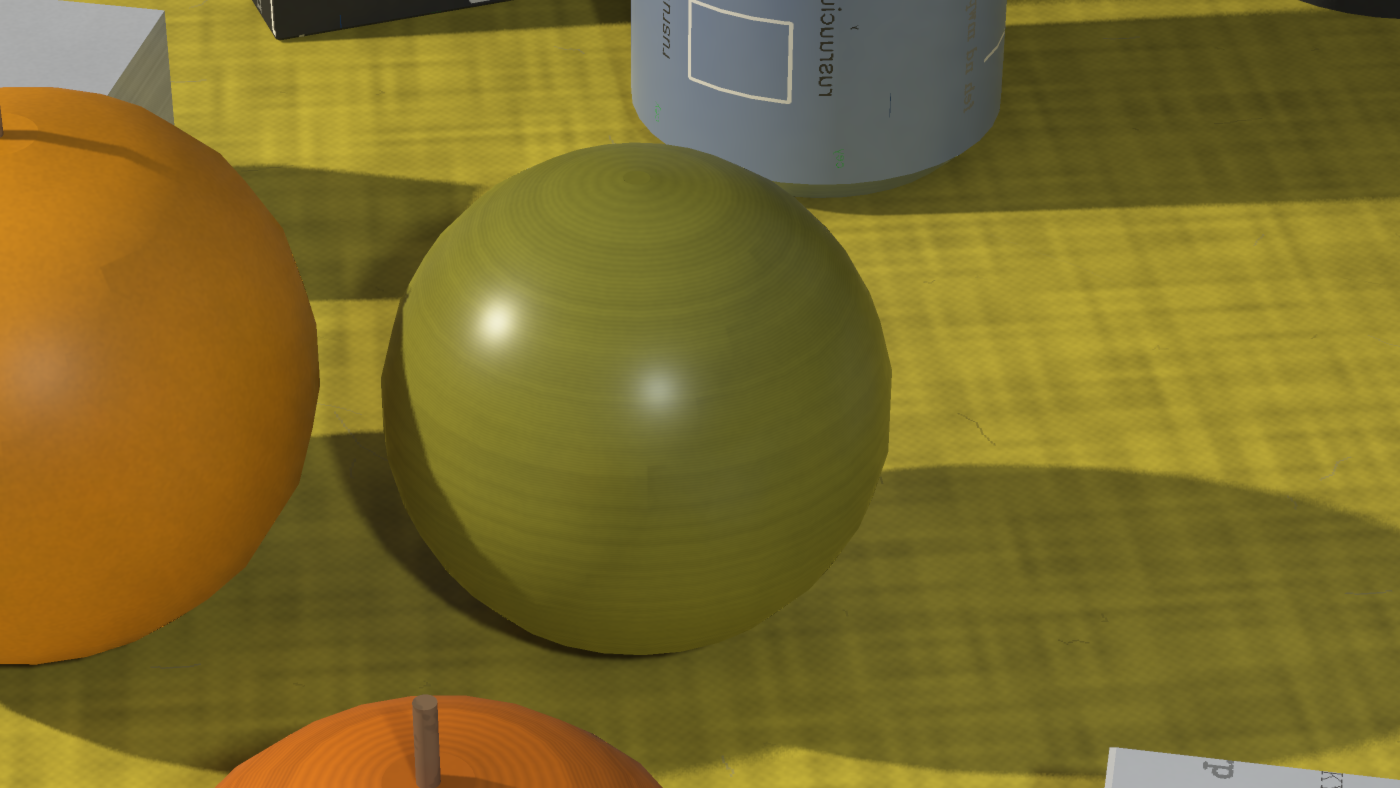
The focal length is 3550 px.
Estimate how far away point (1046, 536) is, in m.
0.496
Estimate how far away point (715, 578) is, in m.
0.442
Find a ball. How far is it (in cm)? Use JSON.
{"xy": [636, 399], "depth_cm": 43.1}
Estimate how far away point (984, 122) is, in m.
0.577
